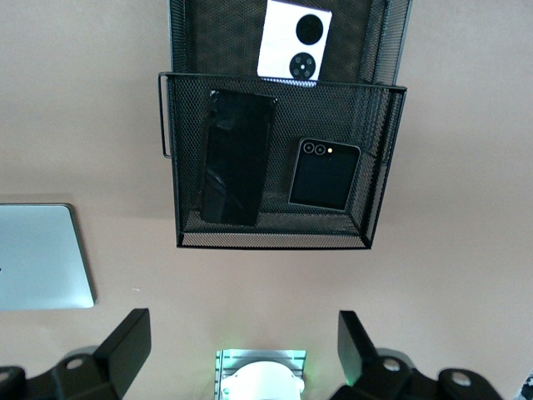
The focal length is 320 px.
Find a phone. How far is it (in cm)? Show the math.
Pixel: (241, 117)
Edge pixels: (233, 223), (244, 93)
Apparent size = sqrt((244 - 233)^2 + (223 - 93)^2) = 130 px
Real size: about 15.3 cm
Distance from the camera = focal length * real size / apparent size = 320 * 15.3 / 130 = 37.7 cm
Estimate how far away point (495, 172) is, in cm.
55.2
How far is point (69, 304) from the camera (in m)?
0.60
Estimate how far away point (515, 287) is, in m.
0.67
